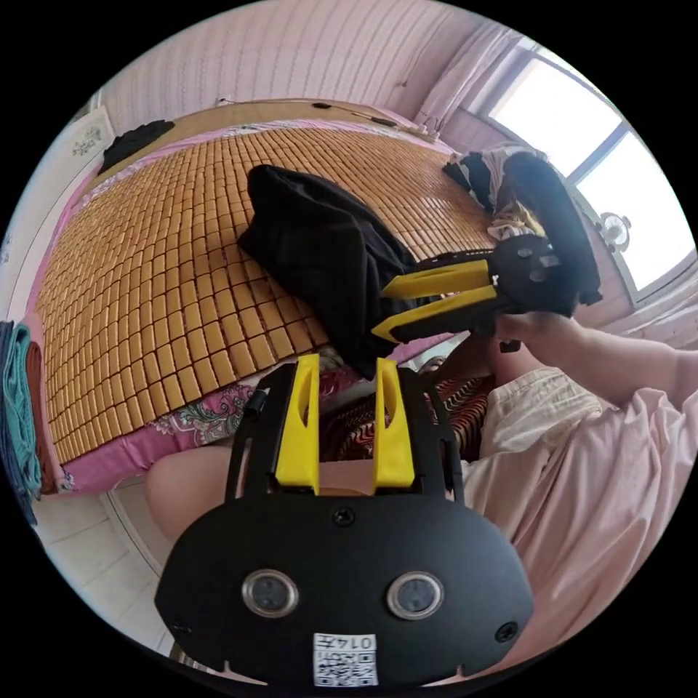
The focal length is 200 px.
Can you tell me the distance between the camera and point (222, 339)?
22.1 centimetres

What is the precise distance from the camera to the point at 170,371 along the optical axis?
0.192m

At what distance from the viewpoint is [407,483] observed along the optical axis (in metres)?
0.060

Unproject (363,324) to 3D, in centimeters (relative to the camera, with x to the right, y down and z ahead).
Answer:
(1.2, -3.6, 23.0)

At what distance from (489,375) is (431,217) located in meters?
0.396

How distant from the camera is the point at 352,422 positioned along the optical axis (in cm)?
45.5

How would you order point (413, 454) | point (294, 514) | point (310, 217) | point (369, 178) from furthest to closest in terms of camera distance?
point (369, 178) → point (310, 217) → point (413, 454) → point (294, 514)

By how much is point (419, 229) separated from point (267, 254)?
12.93 inches

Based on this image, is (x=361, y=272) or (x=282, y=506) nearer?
(x=282, y=506)

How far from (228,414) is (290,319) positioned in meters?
0.140

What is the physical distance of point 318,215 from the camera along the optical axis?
213 mm

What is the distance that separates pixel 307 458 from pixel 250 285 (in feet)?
0.845

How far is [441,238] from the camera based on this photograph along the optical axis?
0.398 m

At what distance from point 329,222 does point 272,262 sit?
0.305 ft

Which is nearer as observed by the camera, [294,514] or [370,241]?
[294,514]

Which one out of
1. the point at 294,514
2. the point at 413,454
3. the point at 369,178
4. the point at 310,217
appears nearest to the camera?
the point at 294,514

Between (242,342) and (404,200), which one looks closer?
(242,342)

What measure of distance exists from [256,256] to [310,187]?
0.125 metres

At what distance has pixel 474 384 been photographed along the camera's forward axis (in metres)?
0.369

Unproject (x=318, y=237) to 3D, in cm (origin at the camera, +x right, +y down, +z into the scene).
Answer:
(-4.1, -14.4, 22.3)

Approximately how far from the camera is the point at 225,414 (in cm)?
21.1

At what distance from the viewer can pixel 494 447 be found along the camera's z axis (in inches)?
9.30

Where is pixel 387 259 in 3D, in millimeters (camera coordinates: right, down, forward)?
(49, -136, 268)
